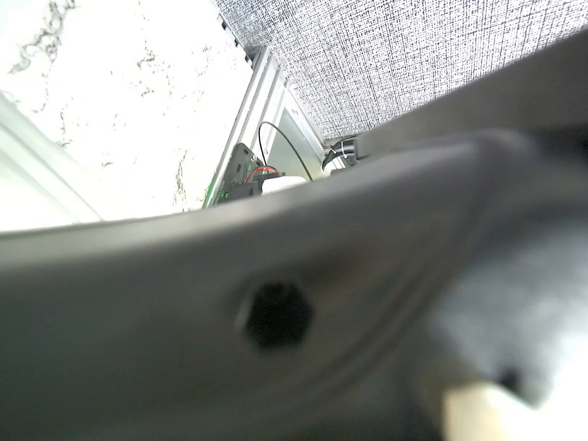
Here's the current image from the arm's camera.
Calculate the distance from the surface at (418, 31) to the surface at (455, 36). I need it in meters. ~0.059 metres.
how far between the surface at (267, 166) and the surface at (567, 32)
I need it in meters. ~0.506 metres.
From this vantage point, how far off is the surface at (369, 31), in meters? ~0.425 metres.
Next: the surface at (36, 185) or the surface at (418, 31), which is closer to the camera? The surface at (36, 185).
